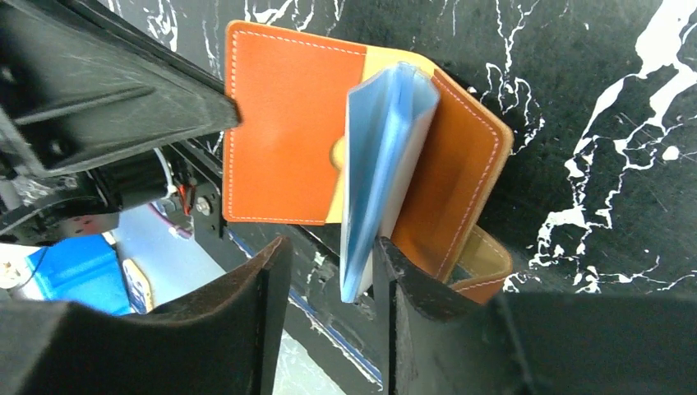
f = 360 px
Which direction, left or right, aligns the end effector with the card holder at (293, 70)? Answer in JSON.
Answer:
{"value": "left"}
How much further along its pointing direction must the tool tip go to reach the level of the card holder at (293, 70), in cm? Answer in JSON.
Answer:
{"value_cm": 5.8}
